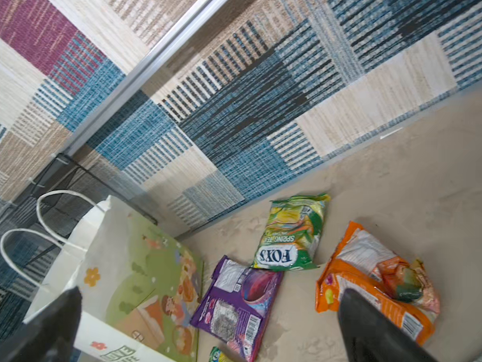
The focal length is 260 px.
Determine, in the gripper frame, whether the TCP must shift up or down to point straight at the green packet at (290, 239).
down
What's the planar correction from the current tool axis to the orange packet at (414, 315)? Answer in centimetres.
right: 21.0 cm, down: 16.7 cm
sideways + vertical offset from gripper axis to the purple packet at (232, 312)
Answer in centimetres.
right: 4.3 cm, down: 33.6 cm
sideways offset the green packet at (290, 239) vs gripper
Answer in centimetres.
right: 13.9 cm
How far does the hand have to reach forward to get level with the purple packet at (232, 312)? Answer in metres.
0.225 m
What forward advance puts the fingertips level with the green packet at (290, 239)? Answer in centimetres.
27.3 cm
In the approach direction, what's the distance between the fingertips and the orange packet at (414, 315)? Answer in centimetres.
10.5 cm
